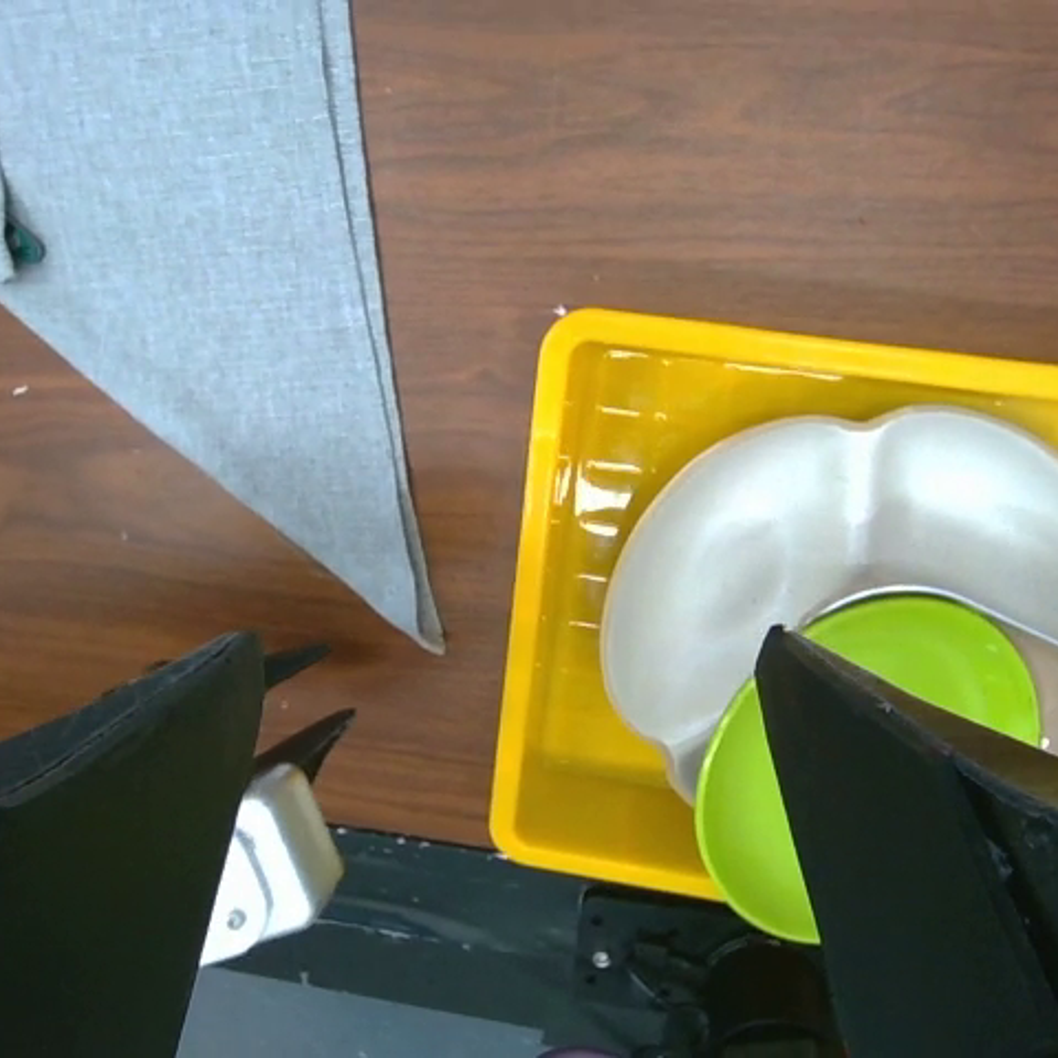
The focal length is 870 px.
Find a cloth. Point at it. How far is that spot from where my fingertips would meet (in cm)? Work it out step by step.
Where the fingertips would meet: at (507, 647), depth ≈ 14.9 cm
Cloth: at (177, 148), depth ≈ 38.5 cm
Forward = object depth - fingertip depth = 38.5 - 14.9 = 23.6 cm
Right of the fingertips ≈ -15.0 cm
Down from the fingertips ≈ -19.4 cm
Distance = sqrt(forward^2 + right^2 + down^2) = sqrt(23.6^2 + (-15.0)^2 + (-19.4)^2) = 34.0 cm
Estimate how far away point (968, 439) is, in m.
0.34
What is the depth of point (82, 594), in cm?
46.6
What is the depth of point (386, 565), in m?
0.42
